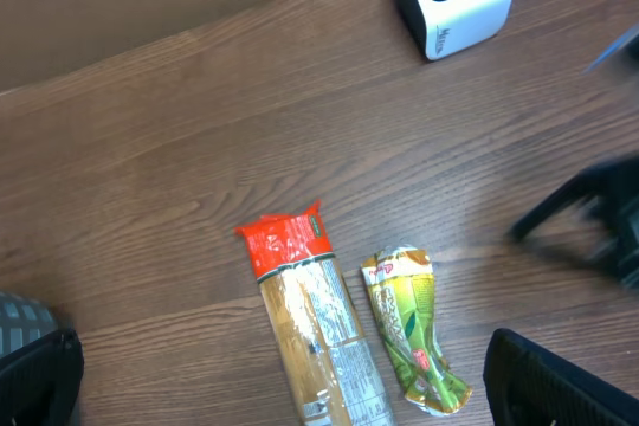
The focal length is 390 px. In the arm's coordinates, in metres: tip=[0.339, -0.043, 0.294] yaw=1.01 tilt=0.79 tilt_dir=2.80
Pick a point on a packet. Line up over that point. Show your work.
Packet: pixel (329, 366)
Going straight down, the gripper lands at: (338, 341)
Gap right in the image ≈ -0.009 m
Gap up in the image ≈ -0.021 m
Image right, in the arm's axes = (cos(yaw), sin(yaw)) = (cos(1.01), sin(1.01)) = (0.532, 0.847)
Image up, in the arm's axes = (-sin(yaw), cos(yaw)) = (-0.847, 0.532)
Move = gap right × image right + gap up × image up = -0.009 × (0.532, 0.847) + (-0.021) × (-0.847, 0.532) = (0.013, -0.019) m
Target = tip + move = (0.339, -0.043) + (0.013, -0.019) = (0.352, -0.062) m
Length of the move = √(0.013² + (-0.019)²) = 0.023 m
Already lined up (within 0.02 m)? 0.023 ≥ 0.02, so no
